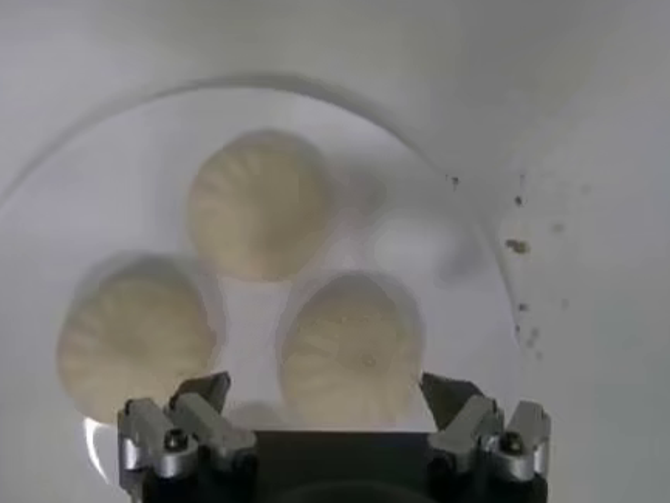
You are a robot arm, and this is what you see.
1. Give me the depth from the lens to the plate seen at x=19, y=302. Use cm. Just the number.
26.6
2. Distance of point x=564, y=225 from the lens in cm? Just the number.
32.9
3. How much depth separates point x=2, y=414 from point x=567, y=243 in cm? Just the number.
6.5
